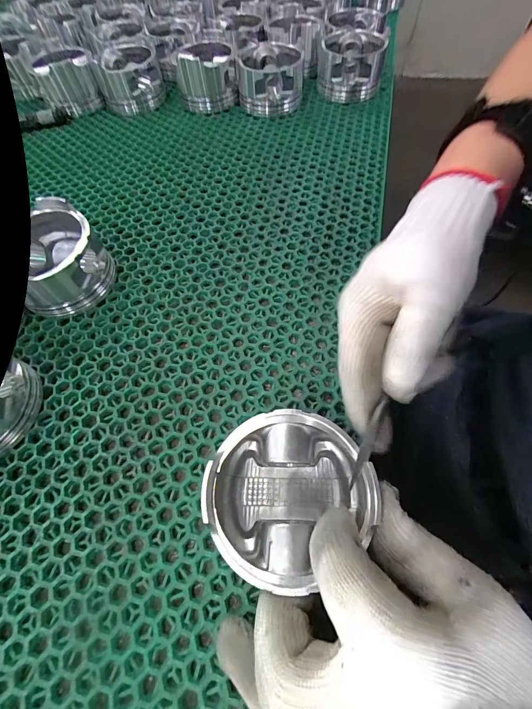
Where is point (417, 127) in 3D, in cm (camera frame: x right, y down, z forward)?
(45.2, -67.9, 91.9)

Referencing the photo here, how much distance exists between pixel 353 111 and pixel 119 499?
1.524 ft

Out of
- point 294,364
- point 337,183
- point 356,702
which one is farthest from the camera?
point 337,183

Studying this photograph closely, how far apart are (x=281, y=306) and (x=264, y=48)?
33.2 cm

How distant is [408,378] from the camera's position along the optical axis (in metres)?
0.16

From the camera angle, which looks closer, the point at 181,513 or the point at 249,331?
the point at 181,513

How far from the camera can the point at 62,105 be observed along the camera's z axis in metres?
0.39

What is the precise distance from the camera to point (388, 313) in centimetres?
16.3

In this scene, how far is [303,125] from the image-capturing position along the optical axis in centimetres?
36.0

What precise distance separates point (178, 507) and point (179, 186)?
0.30 meters

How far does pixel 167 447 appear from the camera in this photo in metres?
0.20

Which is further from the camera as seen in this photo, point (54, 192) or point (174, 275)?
point (54, 192)

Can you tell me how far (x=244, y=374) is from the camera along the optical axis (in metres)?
0.22

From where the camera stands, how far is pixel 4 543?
180 millimetres

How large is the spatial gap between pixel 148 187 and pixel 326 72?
0.812 ft

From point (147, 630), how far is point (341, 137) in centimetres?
45.8

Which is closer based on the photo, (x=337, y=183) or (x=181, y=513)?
(x=181, y=513)

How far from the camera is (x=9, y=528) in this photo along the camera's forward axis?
0.18 meters

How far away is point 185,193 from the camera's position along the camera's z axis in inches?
12.36

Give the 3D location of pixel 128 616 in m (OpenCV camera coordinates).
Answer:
(-0.073, 0.140, 0.164)

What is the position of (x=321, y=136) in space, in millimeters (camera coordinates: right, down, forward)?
(63, -247, 348)

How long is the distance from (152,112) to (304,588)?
50.4 centimetres

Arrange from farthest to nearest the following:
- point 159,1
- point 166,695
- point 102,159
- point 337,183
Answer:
point 159,1 > point 102,159 > point 337,183 > point 166,695
